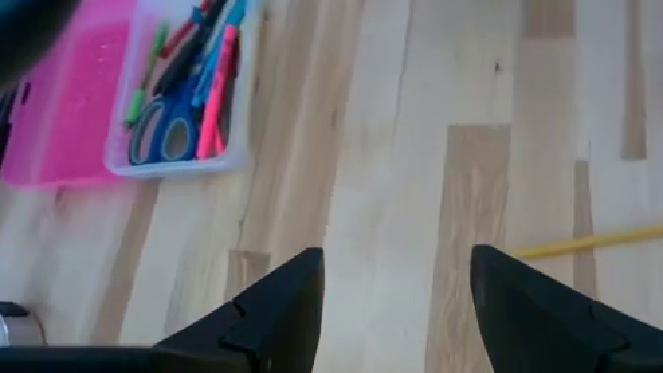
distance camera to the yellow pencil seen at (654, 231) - 26 centimeters
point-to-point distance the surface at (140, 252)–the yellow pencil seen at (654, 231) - 41 centimeters
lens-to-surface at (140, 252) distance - 40 centimeters
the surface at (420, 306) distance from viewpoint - 30 centimeters
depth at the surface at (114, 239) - 42 centimeters
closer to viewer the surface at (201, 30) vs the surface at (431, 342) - the surface at (431, 342)
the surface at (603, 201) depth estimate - 28 centimeters
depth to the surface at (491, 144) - 32 centimeters
